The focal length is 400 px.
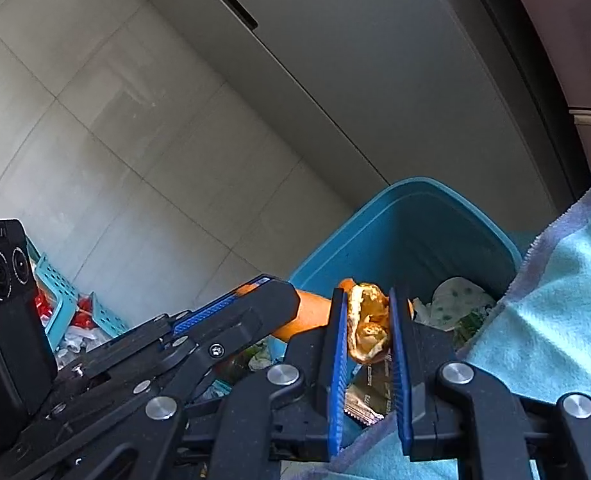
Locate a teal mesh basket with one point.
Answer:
(55, 292)

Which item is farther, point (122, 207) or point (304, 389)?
point (122, 207)

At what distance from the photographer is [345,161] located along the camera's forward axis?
3.453ft

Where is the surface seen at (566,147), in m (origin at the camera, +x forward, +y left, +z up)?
(0.569, -0.482, 0.160)

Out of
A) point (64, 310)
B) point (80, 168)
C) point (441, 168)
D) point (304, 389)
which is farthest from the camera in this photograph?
point (80, 168)

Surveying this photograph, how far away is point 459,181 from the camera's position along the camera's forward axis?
74.6cm

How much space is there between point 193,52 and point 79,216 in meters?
0.617

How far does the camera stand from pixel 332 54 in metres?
0.648

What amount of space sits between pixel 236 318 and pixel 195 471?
0.265 feet

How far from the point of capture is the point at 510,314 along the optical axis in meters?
0.125

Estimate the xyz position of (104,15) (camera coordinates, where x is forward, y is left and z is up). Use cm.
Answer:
(97.3, 62.6, 65.9)

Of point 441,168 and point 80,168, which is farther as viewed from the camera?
point 80,168

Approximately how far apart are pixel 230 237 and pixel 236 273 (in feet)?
0.426

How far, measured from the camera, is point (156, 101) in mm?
1117

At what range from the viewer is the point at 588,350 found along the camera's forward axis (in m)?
0.095

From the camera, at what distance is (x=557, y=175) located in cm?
59.6

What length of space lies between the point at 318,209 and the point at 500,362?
4.342ft

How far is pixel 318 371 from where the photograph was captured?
88 millimetres
